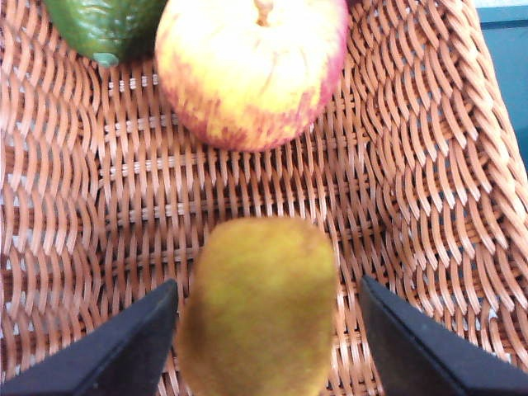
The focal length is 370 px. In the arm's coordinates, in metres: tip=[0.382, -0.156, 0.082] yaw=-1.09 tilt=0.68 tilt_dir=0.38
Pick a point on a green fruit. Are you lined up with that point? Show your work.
Green fruit: at (256, 329)
Spot straight below the gripper: (273, 288)
Offset right in the image ~ -0.006 m
Offset up in the image ~ -0.013 m
Image right, in the arm's axes = (cos(yaw), sin(yaw)) = (cos(-1.09), sin(-1.09)) = (0.462, -0.887)
Image up, in the arm's axes = (-sin(yaw), cos(yaw)) = (0.887, 0.462)
Move = offset right * image right + offset up * image up = -0.006 * (0.462, -0.887) + (-0.013) * (0.887, 0.462) = (-0.014, -0.001) m
Goal = tip + move = (0.382, -0.156) + (-0.014, -0.001) = (0.368, -0.157) m
Length of the move = sqrt((-0.014)**2 + (-0.001)**2) = 0.014 m
Lined up (within 0.02 m)? 0.014 < 0.02, so yes
